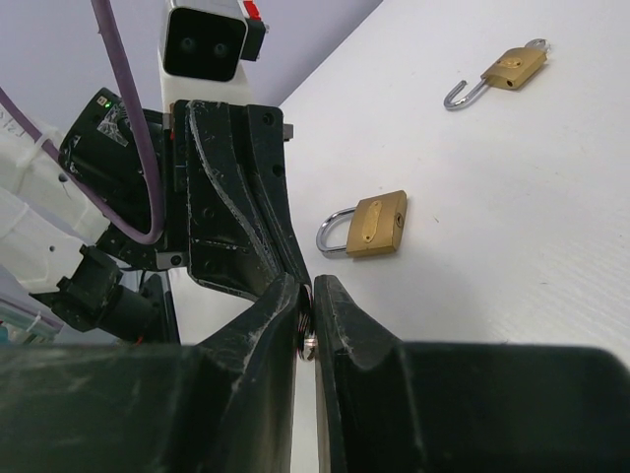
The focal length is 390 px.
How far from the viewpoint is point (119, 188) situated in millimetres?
279

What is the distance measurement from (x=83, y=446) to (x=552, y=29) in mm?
507

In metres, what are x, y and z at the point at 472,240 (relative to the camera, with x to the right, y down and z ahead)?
(0.128, 0.006, 0.306)

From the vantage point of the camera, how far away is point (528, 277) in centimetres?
26.2

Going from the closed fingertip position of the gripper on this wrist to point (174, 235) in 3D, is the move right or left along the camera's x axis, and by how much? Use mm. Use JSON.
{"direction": "left", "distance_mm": 77}

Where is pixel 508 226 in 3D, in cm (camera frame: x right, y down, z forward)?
(15.0, -0.6, 29.4)

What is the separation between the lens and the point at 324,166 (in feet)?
1.690

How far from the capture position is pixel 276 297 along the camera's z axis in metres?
0.113

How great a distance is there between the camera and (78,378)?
3.2cm

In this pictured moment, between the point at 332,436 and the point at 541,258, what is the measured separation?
251mm

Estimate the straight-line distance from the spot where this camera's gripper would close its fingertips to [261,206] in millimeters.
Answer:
57

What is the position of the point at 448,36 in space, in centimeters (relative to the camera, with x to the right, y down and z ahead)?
(18.3, -26.4, 51.6)

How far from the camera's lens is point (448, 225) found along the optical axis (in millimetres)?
331

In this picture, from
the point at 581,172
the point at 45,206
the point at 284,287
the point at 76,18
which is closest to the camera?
the point at 284,287

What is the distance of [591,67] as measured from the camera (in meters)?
0.335

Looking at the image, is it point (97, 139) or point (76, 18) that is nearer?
point (97, 139)

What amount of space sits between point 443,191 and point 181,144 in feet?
0.797

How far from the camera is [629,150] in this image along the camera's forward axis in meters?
0.271

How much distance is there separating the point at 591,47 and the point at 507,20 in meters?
0.137

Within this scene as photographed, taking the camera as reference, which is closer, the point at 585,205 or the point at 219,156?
the point at 219,156

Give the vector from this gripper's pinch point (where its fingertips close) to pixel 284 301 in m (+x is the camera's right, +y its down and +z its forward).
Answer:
(-0.005, 0.001, -0.039)

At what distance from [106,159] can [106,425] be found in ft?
0.876

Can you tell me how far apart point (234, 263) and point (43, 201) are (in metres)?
0.219

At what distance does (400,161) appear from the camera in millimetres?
424

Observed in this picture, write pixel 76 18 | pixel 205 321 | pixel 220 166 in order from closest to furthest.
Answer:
pixel 220 166
pixel 205 321
pixel 76 18

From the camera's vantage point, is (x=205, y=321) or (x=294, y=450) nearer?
(x=294, y=450)

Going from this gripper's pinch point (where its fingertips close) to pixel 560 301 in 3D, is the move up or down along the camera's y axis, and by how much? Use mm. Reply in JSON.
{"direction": "down", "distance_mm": 24}
